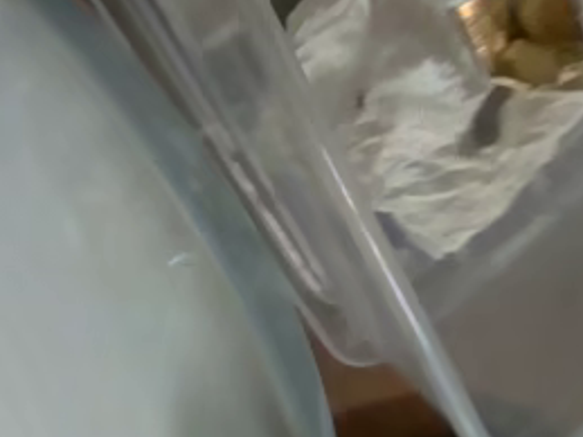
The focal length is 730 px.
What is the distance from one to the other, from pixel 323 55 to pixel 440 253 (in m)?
0.101

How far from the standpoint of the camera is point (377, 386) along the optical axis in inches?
12.06

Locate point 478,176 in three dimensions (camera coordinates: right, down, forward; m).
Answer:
(0.069, -0.015, 0.268)

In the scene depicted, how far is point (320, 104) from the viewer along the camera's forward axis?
0.224 meters

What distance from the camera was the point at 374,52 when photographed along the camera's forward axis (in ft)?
0.731

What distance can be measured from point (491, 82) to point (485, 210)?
52 millimetres

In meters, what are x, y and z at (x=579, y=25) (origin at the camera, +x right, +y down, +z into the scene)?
(0.100, -0.067, 0.252)

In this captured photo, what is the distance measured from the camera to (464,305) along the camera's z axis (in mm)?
300

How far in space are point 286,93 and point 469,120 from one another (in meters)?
0.076

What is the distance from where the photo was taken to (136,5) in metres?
0.206

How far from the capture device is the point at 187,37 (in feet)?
0.697

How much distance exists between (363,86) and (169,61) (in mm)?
58

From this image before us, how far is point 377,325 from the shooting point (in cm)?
29.1

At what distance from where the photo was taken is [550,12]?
0.244 metres

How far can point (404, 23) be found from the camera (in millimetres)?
223

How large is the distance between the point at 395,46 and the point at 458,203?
0.234ft

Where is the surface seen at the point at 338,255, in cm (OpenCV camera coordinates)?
(1.8, 1.4, 26.4)

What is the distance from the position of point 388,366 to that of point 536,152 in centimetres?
10.7
